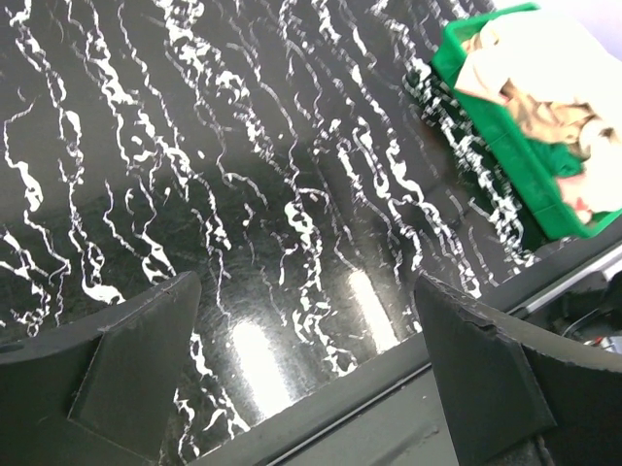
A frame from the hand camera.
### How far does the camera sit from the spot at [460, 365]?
around 109 mm

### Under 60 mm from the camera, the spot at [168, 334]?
no

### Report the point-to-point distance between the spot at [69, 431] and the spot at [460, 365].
around 97 mm

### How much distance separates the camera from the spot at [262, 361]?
around 383 mm

